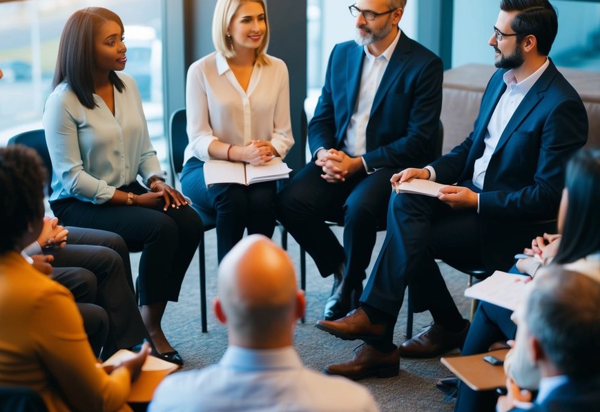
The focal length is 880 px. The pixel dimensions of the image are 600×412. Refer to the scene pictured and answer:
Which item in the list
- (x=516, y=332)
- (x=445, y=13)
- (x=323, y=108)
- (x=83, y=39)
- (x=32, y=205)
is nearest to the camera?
(x=32, y=205)

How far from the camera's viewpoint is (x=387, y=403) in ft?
11.1

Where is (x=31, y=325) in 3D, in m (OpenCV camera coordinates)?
(-0.59, 0.26, 1.92)

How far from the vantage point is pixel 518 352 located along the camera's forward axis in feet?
6.97

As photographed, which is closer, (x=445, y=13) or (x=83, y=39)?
(x=83, y=39)

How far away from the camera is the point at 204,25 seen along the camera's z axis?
18.1ft

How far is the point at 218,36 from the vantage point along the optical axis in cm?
395

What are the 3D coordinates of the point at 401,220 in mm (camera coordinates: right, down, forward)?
(406, 59, 3530)

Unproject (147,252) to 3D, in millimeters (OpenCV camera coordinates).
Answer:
(-625, 191, 3600)

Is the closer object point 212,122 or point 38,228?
point 38,228

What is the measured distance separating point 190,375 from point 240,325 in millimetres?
152

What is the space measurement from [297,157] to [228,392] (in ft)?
12.9

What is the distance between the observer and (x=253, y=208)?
3860 mm

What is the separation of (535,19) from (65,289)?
7.56 feet

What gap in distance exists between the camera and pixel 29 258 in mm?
2889

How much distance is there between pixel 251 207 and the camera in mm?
3864

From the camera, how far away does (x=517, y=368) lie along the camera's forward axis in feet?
7.03

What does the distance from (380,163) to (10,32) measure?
2.15 metres

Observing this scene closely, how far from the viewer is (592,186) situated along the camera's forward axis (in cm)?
229

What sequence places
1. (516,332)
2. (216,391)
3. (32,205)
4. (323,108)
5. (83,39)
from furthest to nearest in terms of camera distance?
(323,108), (83,39), (516,332), (32,205), (216,391)

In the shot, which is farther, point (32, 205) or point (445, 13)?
point (445, 13)

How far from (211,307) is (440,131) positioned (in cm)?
137

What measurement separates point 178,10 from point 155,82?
494 mm
